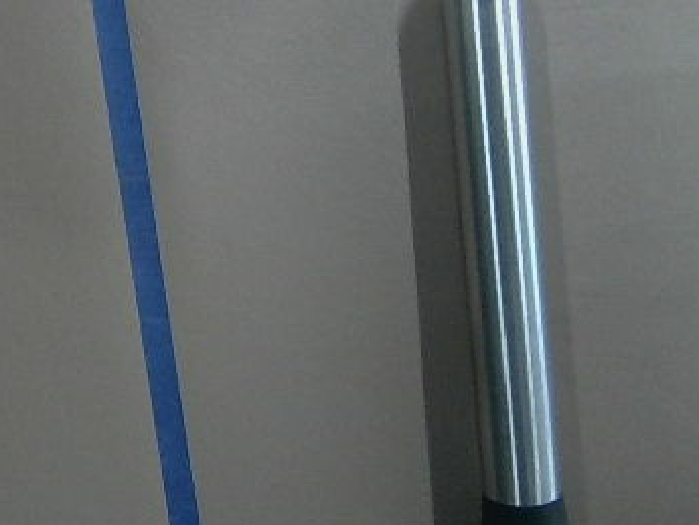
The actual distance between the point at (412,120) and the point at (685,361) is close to 13cm.
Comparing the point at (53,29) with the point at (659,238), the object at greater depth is the point at (659,238).
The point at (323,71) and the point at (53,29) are 9cm apart.
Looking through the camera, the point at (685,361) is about 34cm away.
